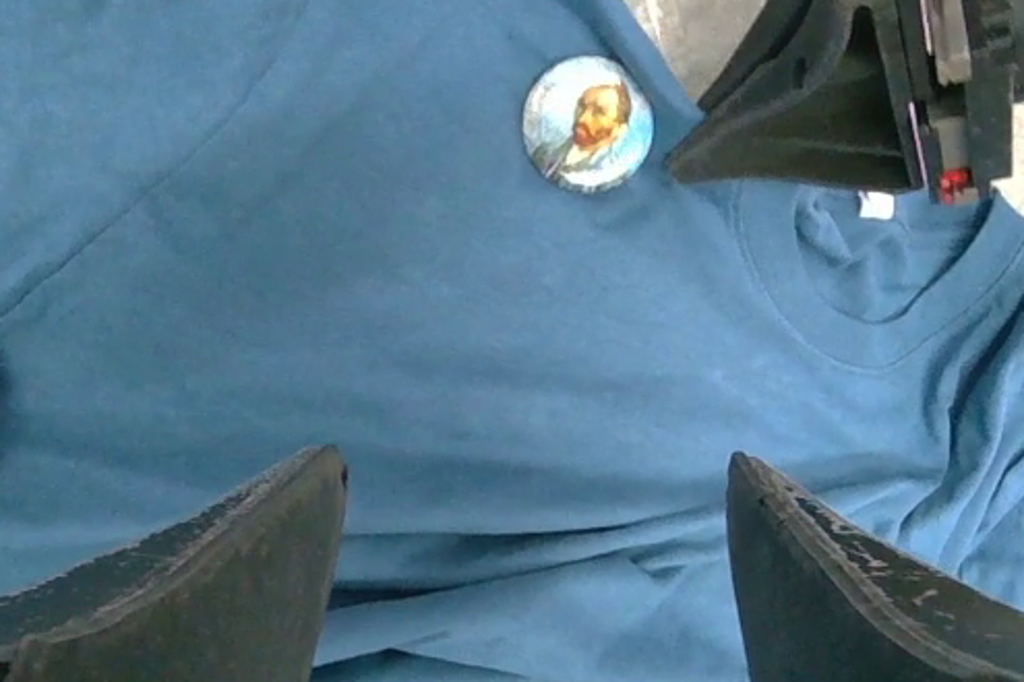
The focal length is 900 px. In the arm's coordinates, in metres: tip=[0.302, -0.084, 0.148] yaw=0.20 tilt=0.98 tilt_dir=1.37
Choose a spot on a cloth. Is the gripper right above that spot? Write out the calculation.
Cloth: pixel (135, 236)
Where the gripper would land: (325, 418)
Offset right in the picture ~ -0.051 m
Offset up in the picture ~ 0.049 m
Picture right, in the arm's axes = (cos(yaw), sin(yaw)) = (cos(0.20), sin(0.20)) = (0.980, 0.199)
Picture up, in the arm's axes = (-sin(yaw), cos(yaw)) = (-0.199, 0.980)
Move = offset right * picture right + offset up * picture up = -0.051 * (0.980, 0.199) + 0.049 * (-0.199, 0.980) = (-0.060, 0.038) m
Goal = tip + move = (0.302, -0.084) + (-0.060, 0.038) = (0.242, -0.046) m
Distance to move = sqrt((-0.060)**2 + 0.038**2) = 0.071 m
Lined up (within 0.02 m)? 0.071 >= 0.02, so no
